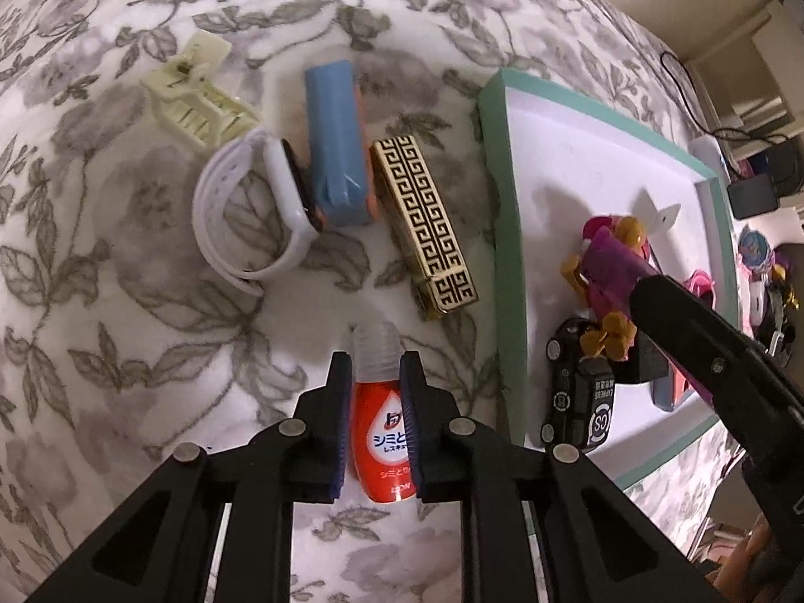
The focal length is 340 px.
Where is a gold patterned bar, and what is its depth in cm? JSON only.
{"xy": [415, 210], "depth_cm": 13.7}
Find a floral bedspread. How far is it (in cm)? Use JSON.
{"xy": [86, 343], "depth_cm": 11.3}
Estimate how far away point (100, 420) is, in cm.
10.9
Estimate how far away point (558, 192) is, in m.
0.170
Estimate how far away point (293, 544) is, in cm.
11.9
